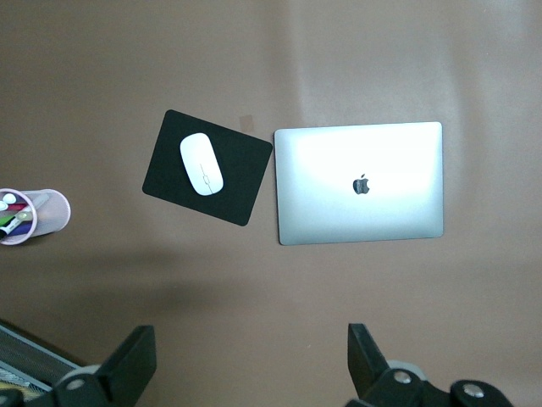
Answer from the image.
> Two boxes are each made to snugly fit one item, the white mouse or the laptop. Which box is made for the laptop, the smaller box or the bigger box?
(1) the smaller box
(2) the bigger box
(2)
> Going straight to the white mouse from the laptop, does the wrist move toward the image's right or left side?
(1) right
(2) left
(2)
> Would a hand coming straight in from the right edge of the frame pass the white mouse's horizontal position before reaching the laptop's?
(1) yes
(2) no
(2)
